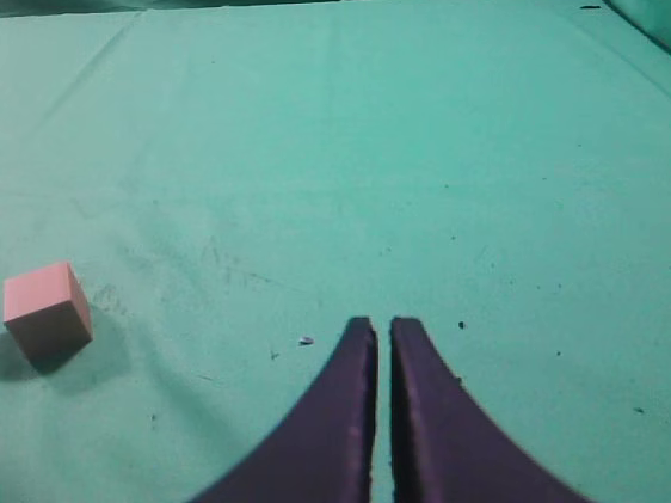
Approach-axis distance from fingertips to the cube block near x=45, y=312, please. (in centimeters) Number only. 13.8
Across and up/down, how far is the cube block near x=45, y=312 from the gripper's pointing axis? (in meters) 0.157 left; 0.095 down
